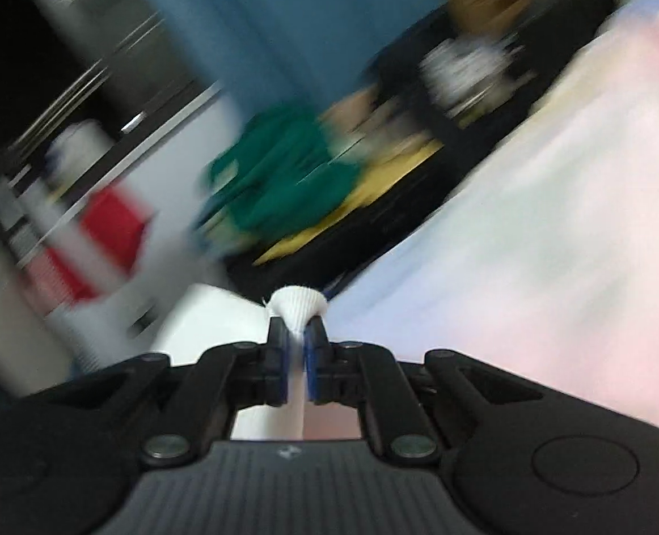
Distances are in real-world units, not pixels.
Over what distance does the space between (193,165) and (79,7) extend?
907 millimetres

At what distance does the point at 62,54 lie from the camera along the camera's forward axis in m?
1.357

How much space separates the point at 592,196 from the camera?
0.275m

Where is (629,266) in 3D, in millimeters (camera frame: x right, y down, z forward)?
(196, 3, 224)

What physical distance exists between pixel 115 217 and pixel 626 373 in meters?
1.249

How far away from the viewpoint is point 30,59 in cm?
132.0

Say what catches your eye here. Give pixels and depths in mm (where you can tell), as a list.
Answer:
- white garment [296, 308]
- green cloth [284, 169]: 1205 mm

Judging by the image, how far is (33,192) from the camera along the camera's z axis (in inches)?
33.64

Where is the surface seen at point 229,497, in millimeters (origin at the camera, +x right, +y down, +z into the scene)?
(-13, 31, 50)

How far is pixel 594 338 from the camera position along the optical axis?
21.0 centimetres

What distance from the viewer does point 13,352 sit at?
817mm

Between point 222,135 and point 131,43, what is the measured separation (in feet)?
1.941

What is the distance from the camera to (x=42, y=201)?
2.862ft

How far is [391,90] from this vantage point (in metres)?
1.169

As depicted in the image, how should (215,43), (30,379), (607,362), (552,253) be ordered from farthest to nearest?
(215,43)
(30,379)
(552,253)
(607,362)

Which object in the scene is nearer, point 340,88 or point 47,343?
point 47,343

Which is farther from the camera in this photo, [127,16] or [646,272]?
[127,16]

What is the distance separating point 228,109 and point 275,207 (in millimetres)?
601
